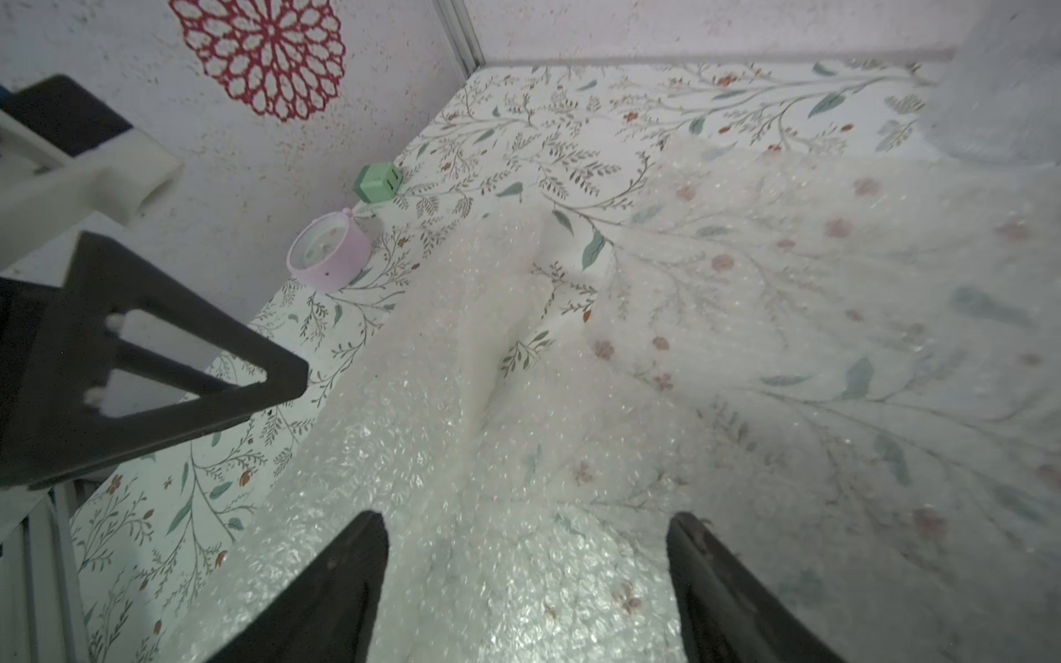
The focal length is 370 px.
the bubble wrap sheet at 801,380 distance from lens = 21.5 cm
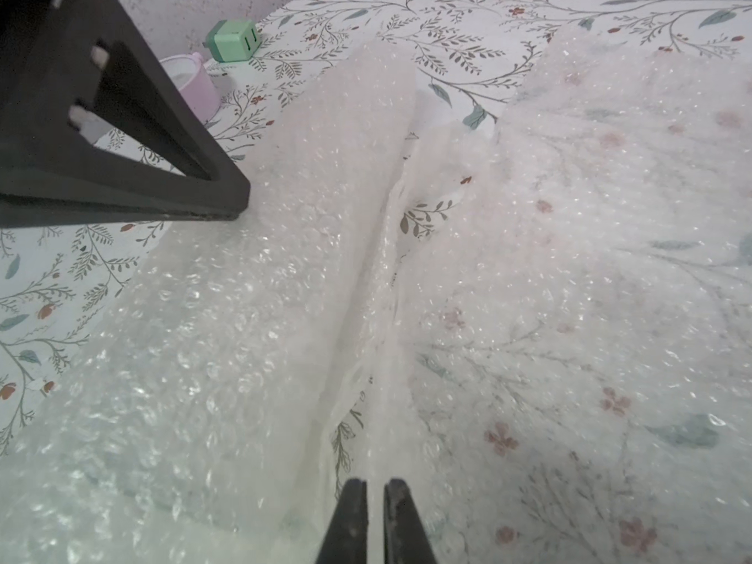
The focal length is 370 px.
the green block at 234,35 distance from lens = 40.7 cm
